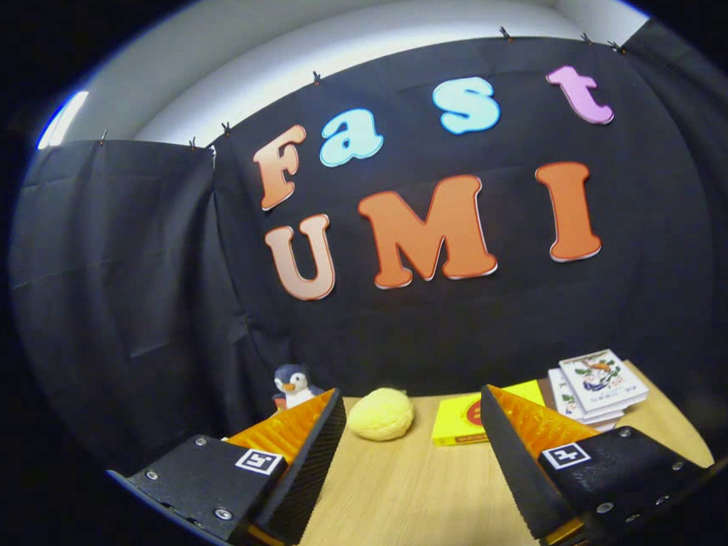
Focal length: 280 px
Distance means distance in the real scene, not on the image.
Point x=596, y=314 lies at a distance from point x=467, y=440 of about 511 millimeters.
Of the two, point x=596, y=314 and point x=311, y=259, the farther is point x=311, y=259.
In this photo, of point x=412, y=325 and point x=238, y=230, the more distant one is point x=238, y=230.
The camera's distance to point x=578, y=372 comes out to 456 millimeters.
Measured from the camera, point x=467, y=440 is 455 millimeters away.
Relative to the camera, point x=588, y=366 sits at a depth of 459 millimeters.
